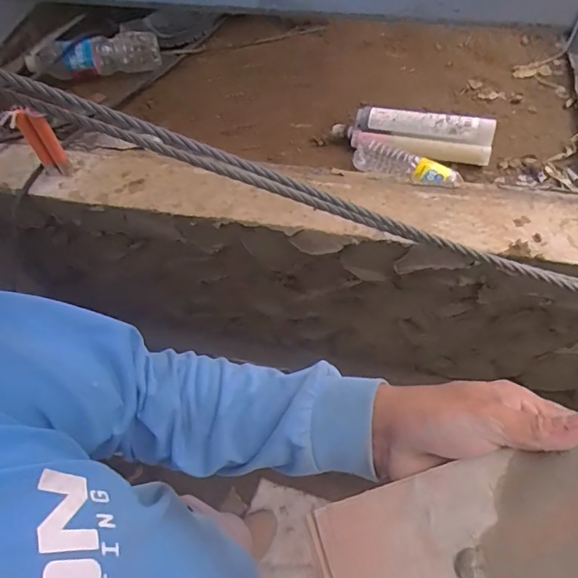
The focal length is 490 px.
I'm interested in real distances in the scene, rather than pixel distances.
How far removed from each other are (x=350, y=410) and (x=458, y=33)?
1033mm

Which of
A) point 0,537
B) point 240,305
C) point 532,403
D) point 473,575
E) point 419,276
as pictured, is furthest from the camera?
point 240,305

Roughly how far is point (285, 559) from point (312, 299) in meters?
0.863

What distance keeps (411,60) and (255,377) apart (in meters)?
1.000

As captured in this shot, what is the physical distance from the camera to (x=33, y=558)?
0.222m

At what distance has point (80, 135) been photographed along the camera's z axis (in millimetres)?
876

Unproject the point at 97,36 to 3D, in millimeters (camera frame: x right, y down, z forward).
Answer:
(-408, -539, 1045)

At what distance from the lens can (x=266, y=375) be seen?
0.376 meters

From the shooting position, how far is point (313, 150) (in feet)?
3.092

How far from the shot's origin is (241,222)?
2.466 ft

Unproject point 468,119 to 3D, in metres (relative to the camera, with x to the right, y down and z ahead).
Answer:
(0.318, -0.301, 0.870)

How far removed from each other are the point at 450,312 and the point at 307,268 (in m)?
0.248

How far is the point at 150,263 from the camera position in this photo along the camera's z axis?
91.0cm

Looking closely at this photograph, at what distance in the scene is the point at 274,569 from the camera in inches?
52.08

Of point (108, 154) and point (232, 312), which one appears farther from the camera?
point (232, 312)

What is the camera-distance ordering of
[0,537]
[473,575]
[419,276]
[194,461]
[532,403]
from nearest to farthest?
[0,537]
[473,575]
[532,403]
[194,461]
[419,276]

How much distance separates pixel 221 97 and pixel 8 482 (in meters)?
0.990

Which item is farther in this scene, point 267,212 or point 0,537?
point 267,212

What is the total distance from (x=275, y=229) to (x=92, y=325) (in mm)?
415

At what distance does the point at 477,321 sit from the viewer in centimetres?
81.0

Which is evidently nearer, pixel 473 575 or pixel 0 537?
pixel 0 537

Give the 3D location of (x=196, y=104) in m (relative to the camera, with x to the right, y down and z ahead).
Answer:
(-0.206, -0.412, 1.096)

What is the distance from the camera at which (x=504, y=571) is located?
268mm
